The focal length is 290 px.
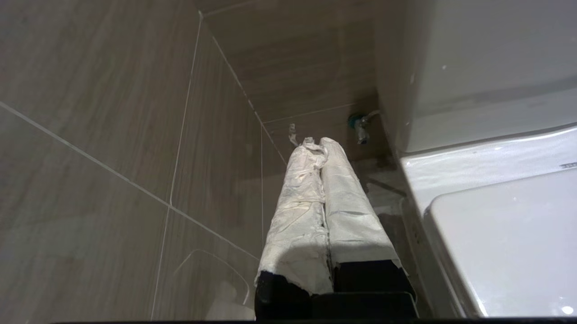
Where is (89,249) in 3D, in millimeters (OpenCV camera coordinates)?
(-162, 67, 233)

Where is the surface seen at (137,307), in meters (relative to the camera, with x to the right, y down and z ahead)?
(-0.143, 0.130, 0.269)

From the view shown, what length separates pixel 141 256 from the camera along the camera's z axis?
0.949 ft

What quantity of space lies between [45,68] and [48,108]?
33 millimetres

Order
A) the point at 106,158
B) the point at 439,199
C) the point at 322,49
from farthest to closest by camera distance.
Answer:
the point at 322,49 > the point at 439,199 > the point at 106,158

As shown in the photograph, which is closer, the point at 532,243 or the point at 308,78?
the point at 532,243

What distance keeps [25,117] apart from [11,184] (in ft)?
0.16

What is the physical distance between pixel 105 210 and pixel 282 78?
1.539 feet

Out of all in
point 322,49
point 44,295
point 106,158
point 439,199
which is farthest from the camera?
point 322,49

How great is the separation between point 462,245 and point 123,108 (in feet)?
1.36

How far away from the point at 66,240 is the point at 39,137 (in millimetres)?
78

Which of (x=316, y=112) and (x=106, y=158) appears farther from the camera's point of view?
(x=316, y=112)

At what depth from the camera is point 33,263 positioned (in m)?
0.19

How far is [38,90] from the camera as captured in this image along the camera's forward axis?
21.7 centimetres

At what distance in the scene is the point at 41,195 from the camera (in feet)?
0.67

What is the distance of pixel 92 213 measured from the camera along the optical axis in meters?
0.24

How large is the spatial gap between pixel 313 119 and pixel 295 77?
0.500 feet

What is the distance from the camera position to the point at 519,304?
30.9 centimetres

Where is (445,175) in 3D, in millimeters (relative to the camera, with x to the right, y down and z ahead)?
(221, 11, 416)

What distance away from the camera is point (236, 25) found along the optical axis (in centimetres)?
52.0

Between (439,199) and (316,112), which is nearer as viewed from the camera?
(439,199)

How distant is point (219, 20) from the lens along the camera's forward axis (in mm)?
508

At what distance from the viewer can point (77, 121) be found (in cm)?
24.6
